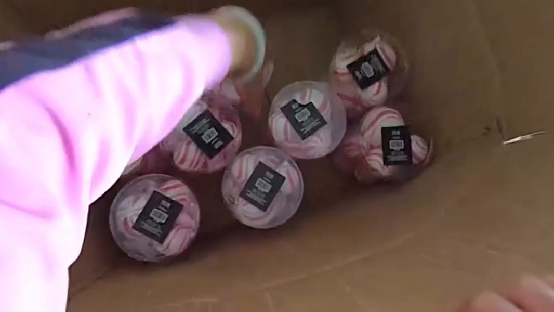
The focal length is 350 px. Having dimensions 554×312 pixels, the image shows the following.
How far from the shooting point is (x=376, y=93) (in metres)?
0.592

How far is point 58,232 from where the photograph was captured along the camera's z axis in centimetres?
15.0

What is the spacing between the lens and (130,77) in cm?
19.9

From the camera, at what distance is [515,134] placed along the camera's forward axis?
0.433 metres

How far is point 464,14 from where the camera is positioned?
1.666 ft

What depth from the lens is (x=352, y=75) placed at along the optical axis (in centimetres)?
58.5

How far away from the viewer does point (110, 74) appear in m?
0.188

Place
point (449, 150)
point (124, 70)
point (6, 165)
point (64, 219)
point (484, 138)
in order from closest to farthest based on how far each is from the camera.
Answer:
point (6, 165) < point (64, 219) < point (124, 70) < point (484, 138) < point (449, 150)

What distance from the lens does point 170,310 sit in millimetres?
345

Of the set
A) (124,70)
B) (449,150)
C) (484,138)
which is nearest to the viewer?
(124,70)

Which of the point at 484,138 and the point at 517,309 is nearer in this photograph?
the point at 517,309

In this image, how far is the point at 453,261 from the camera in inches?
12.24

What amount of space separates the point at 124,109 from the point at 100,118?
0.064ft

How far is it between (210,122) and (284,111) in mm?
117

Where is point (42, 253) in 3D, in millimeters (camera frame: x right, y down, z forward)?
(-93, 39, 137)

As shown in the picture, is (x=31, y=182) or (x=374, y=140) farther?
(x=374, y=140)

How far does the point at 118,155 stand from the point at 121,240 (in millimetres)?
351

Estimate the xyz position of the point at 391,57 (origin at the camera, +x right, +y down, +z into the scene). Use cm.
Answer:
(19.6, -16.9, 61.1)

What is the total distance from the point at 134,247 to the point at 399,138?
444 mm

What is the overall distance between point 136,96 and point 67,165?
0.056 metres

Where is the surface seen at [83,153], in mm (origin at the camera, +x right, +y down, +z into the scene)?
(-98, -1, 176)

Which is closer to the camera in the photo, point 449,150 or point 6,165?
point 6,165

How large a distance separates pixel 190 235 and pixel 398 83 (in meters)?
0.427
